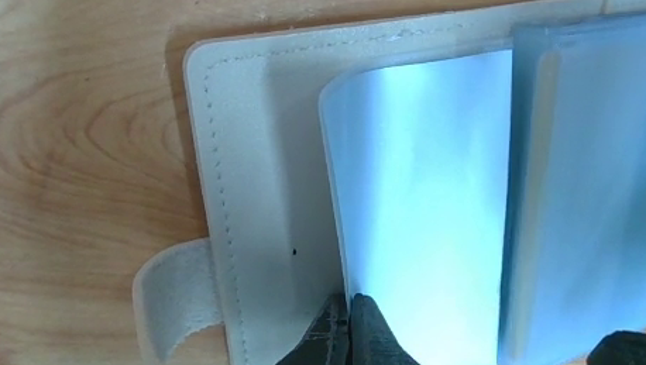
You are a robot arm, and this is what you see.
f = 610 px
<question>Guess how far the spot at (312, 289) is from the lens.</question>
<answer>Around 14.5 centimetres</answer>
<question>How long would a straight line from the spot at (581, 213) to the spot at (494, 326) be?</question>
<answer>Around 3.8 centimetres</answer>
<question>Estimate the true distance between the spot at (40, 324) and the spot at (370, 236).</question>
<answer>Around 7.2 centimetres</answer>
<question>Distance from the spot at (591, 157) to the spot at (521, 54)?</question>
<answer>Around 3.4 centimetres</answer>
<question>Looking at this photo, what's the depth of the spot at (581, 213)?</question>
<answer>Around 15.8 centimetres</answer>
